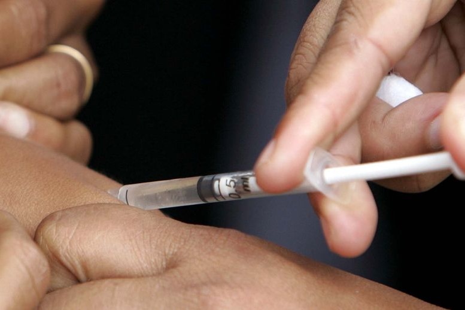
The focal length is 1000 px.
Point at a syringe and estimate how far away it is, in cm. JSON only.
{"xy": [248, 184], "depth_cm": 25.8}
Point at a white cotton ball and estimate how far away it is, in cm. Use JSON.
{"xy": [397, 90], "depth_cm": 29.6}
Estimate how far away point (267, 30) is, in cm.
43.0
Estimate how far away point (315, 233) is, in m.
0.411
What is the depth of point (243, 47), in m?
0.427
